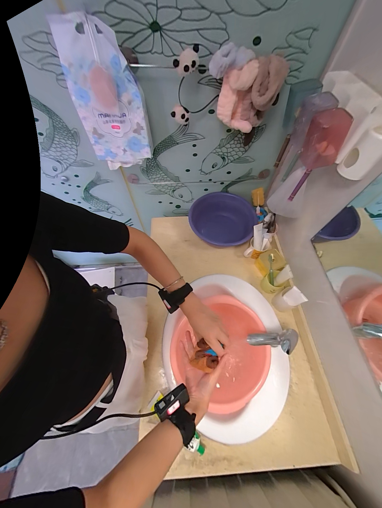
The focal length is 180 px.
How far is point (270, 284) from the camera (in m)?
0.73
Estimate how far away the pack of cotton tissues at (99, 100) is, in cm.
57.7
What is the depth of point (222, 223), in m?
0.86
